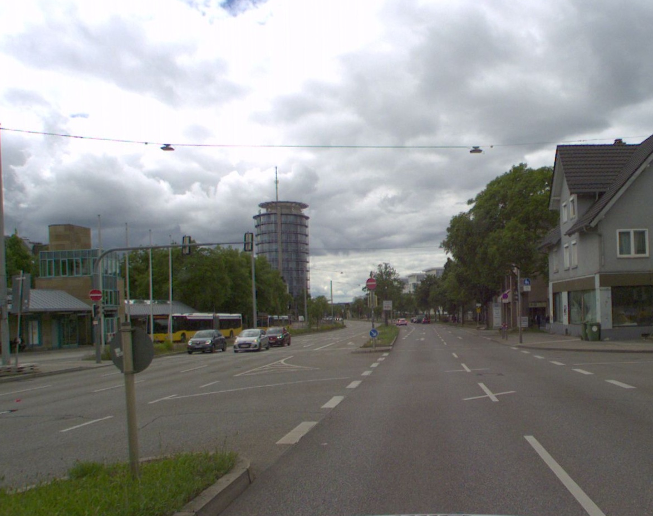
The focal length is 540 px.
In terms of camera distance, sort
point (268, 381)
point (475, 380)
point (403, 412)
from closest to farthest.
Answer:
point (403, 412)
point (475, 380)
point (268, 381)

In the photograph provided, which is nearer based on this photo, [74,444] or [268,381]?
[74,444]

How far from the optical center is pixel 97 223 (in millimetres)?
33623

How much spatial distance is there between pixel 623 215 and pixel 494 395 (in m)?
21.2

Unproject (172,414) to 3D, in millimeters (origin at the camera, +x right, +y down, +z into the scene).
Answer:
(-2666, 2819, 10137)

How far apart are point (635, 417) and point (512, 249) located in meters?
35.8

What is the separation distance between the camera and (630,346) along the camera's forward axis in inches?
835

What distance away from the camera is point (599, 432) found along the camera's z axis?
6.44 metres

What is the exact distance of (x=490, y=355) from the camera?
20.9 metres

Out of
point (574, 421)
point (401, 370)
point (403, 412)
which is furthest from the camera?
point (401, 370)

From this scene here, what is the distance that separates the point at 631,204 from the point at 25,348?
1676 inches

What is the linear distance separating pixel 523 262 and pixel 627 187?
53.9 ft

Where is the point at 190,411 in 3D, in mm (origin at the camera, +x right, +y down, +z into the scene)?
(-2359, 2787, 10182)

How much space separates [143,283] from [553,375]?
230 feet

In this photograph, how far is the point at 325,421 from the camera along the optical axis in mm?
8214

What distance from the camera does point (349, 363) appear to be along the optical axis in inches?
811

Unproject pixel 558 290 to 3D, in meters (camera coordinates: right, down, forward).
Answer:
(16.09, 2.17, 34.99)

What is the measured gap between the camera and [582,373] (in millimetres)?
13275

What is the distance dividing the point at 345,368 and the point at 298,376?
2.49m

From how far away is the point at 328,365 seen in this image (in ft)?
65.9

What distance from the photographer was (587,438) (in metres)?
6.11

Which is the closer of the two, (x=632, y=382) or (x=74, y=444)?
(x=74, y=444)

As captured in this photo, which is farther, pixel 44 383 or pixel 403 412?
pixel 44 383
